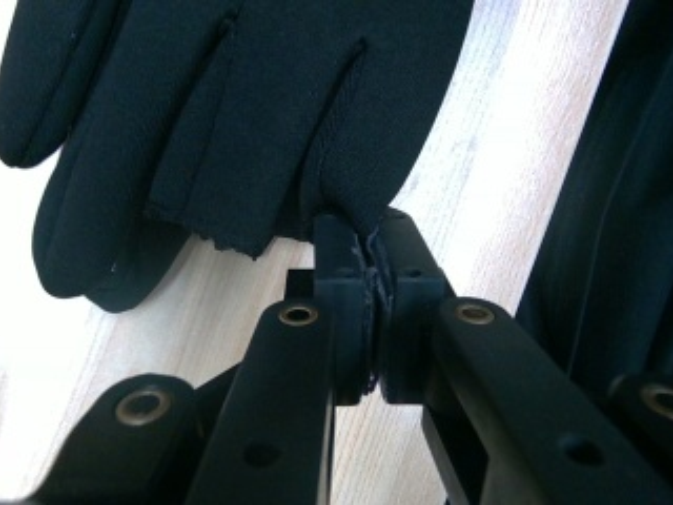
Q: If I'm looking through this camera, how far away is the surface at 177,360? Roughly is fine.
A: 16 cm
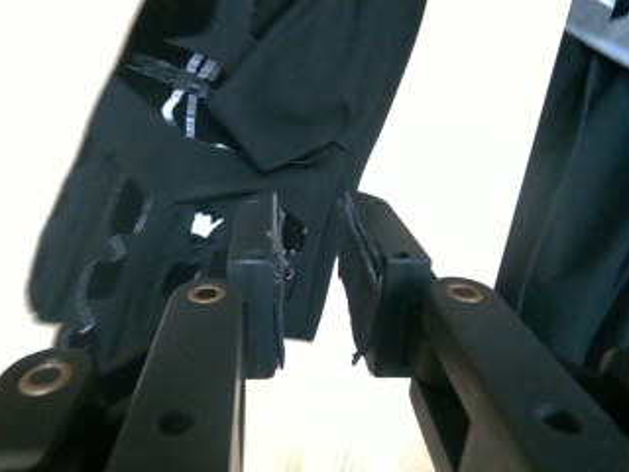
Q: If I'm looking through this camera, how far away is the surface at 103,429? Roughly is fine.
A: 6 cm
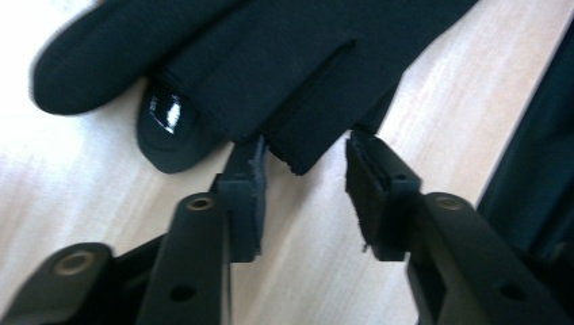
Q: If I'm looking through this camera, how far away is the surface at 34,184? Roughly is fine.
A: 10 cm
